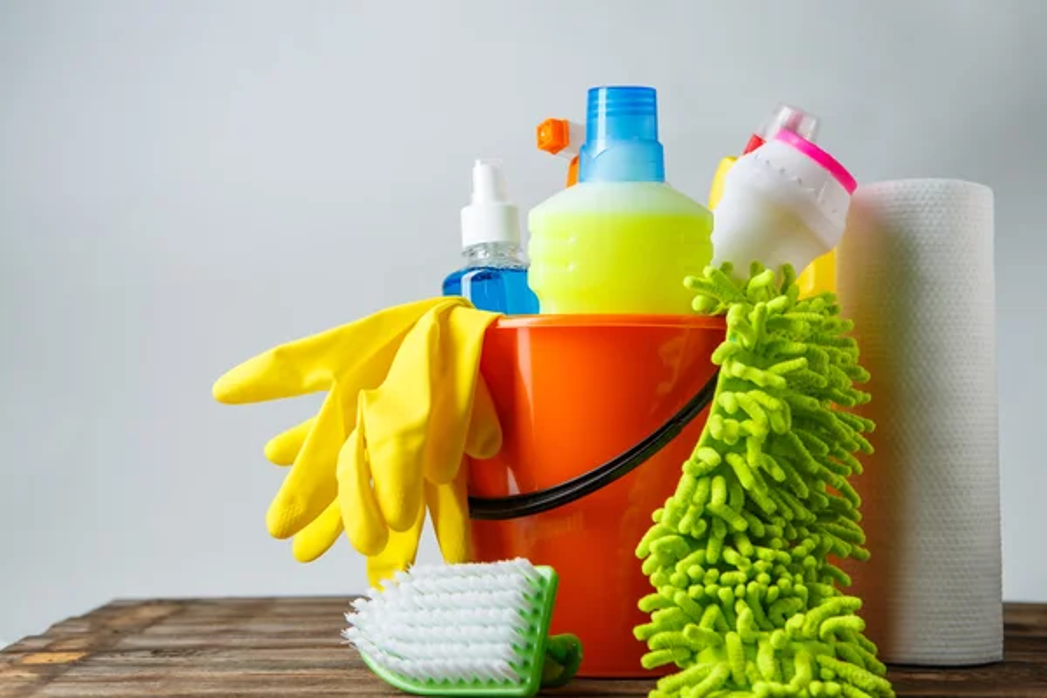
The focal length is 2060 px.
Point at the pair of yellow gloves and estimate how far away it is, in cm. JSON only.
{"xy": [377, 430], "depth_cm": 108.4}
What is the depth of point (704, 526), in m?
1.034
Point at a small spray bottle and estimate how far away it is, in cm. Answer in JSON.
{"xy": [492, 248], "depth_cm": 125.8}
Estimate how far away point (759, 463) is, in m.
1.034
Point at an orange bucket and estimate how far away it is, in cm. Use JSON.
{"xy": [588, 459], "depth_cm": 111.6}
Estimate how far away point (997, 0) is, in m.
1.661
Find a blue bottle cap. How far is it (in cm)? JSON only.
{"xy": [622, 136], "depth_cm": 113.7}
